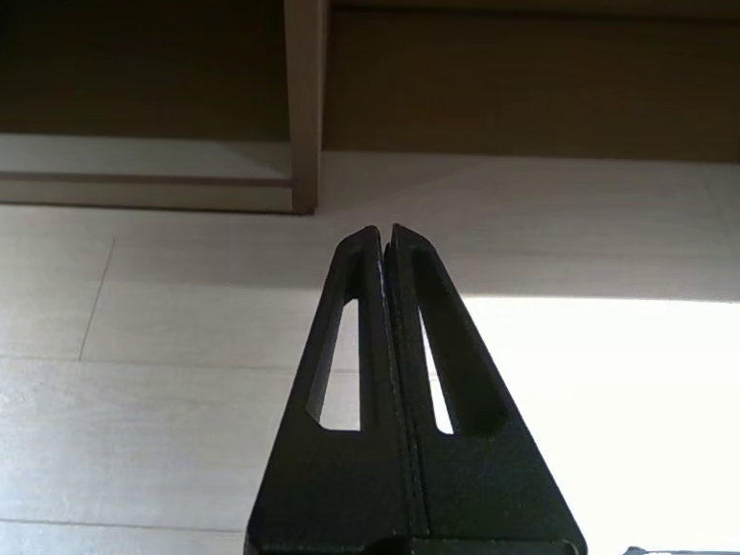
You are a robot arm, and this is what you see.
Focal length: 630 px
Prompt: which one is more distant point (371, 201) or point (404, 64)
Response: Point (404, 64).

Prompt: Can you tell how much farther the camera is from point (266, 20) than from point (97, 450)?
Response: 33.0 cm.

Prompt: How far is point (81, 322) from where the picture was taken?
Response: 79.7 cm.

Prompt: Please tell me the depth of point (57, 180) as seen from the camera.
Response: 84.8 cm.

Prompt: Range to point (136, 330)?
Response: 79.7 cm.

Prompt: Between point (81, 322) and point (371, 201), how far is it?
Response: 44.1 cm.

Prompt: Could you tell me how far apart point (136, 330) and point (404, 64) really are?
Response: 65.7 cm.

